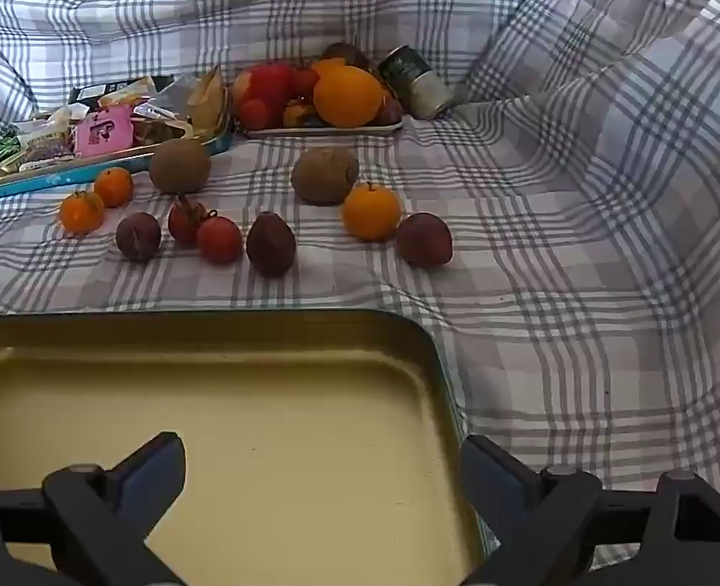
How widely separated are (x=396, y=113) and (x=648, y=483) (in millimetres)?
443

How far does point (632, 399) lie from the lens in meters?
0.319

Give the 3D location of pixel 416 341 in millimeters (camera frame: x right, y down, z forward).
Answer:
(32, 27, 305)

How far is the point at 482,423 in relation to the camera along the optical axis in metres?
0.303

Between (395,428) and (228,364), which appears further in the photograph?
(228,364)

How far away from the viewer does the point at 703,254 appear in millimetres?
318

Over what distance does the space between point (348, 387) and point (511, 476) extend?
21.0 cm

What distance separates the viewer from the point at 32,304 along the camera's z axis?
0.367 meters

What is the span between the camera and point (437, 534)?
0.238 metres

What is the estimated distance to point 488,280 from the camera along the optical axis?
0.377 metres

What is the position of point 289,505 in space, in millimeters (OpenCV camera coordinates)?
(-33, 103, 250)

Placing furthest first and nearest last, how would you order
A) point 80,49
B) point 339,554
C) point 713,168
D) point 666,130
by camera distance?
point 80,49 → point 666,130 → point 713,168 → point 339,554

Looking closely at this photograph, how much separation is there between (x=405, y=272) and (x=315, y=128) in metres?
0.252

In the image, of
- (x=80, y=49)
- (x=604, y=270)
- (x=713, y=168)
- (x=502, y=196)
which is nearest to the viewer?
(x=713, y=168)

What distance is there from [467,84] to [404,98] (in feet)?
0.260

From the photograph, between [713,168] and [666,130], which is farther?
[666,130]

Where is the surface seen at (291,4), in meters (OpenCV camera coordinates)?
(-0.080, -0.361, 0.613)

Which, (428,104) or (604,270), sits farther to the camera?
(428,104)

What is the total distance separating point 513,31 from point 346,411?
47.2cm

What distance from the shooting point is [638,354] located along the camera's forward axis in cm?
32.9

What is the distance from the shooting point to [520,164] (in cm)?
51.3

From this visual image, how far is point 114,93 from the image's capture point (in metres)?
0.619

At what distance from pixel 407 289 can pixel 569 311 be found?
11.2cm
